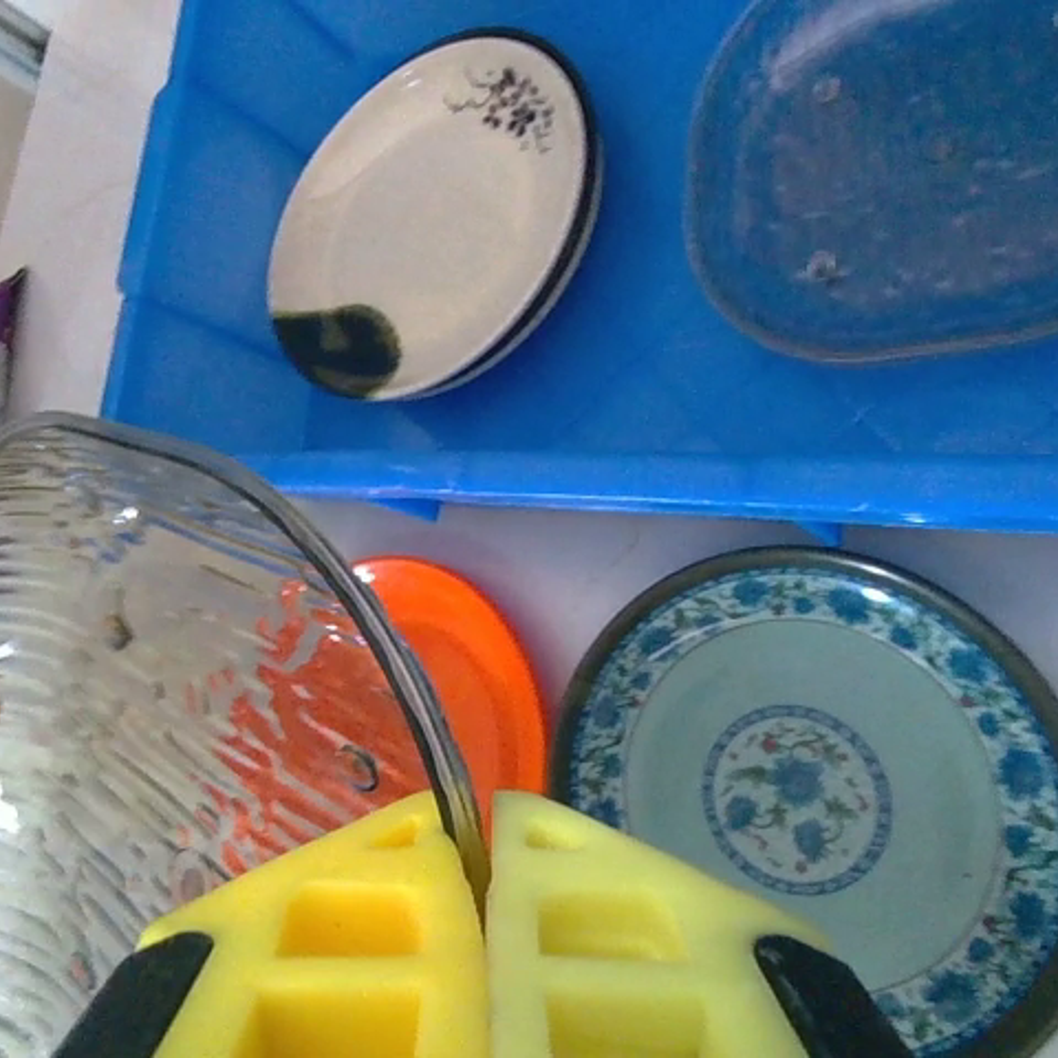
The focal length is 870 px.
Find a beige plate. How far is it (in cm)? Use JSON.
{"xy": [433, 210], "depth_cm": 35.2}
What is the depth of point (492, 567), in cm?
33.3
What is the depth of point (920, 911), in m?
0.229
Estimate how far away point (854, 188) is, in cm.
26.5
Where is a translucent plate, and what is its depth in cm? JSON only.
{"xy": [940, 177], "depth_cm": 25.2}
